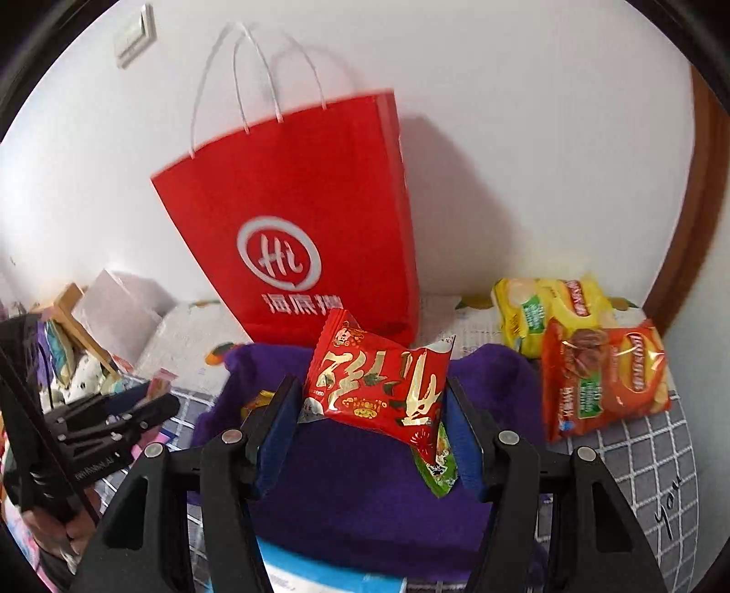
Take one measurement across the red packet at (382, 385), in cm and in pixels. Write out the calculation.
Actual size ≈ 5.1 cm
Edges: (309, 367), (441, 400)
Size in pixels = √((441 − 309)² + (400 − 367)²) = 136 px
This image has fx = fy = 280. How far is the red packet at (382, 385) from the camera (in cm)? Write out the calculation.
Distance from the camera = focal length × actual size / size in pixels = 280 × 5.1 / 136 = 10.5 cm
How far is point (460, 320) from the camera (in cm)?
35.6
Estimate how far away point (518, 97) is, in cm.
20.0
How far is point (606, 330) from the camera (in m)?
0.217
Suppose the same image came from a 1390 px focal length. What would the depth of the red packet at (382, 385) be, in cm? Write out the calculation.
Distance from the camera = focal length × actual size / size in pixels = 1390 × 5.1 / 136 = 52.1 cm
